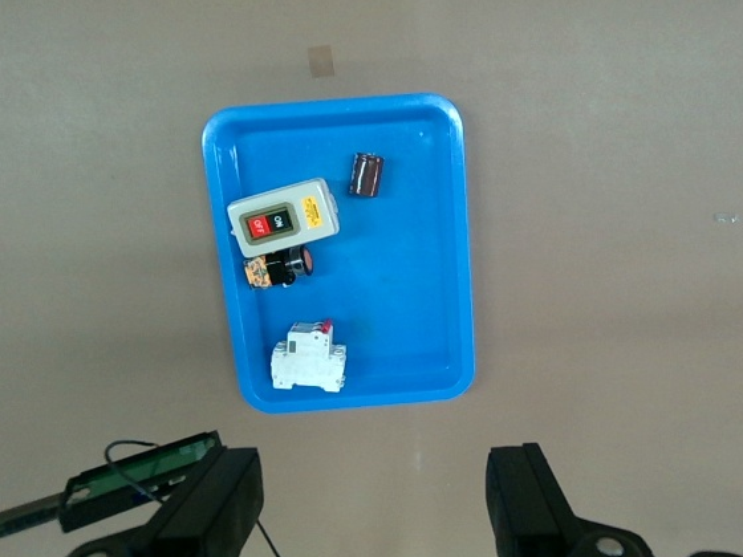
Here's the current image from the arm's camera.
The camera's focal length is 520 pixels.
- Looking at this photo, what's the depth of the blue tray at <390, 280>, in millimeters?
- Depth: 580 mm.
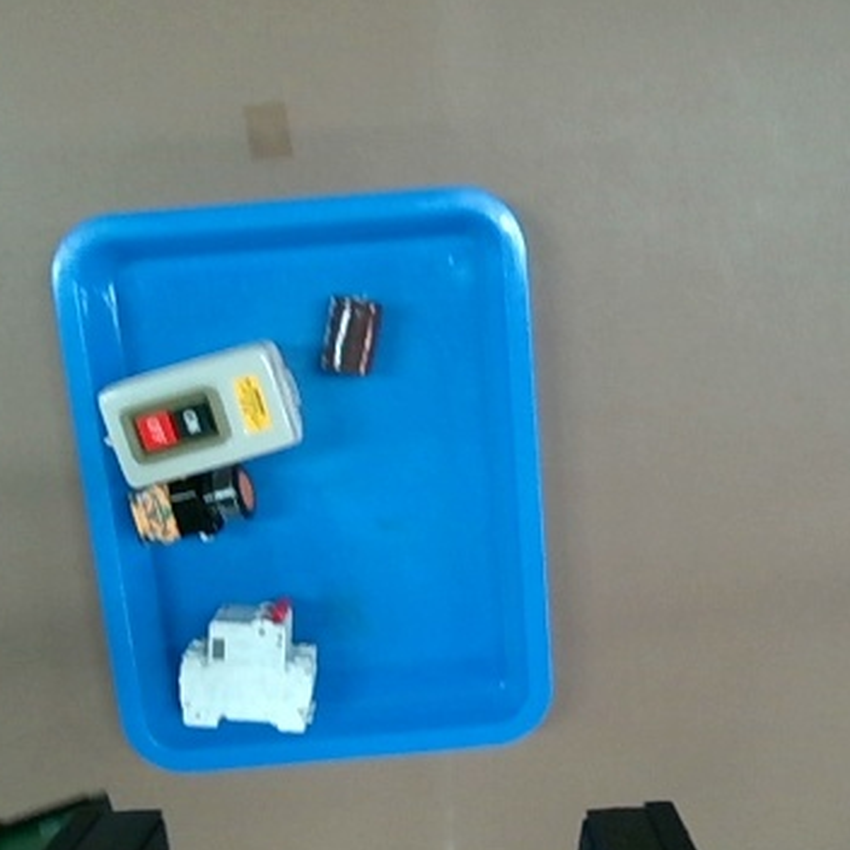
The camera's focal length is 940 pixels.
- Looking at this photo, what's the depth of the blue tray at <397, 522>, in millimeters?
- Depth: 579 mm.
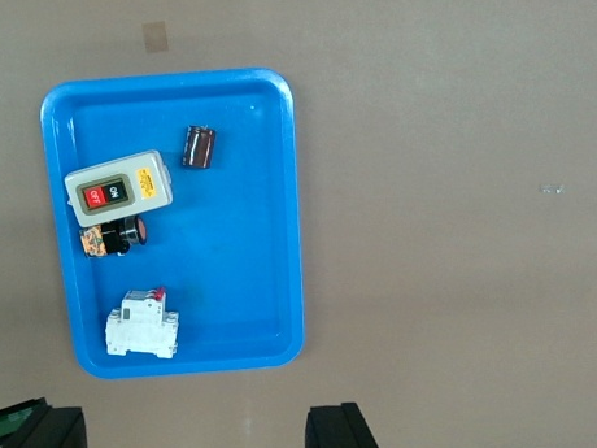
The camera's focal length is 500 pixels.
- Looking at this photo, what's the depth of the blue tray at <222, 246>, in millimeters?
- Depth: 582 mm.
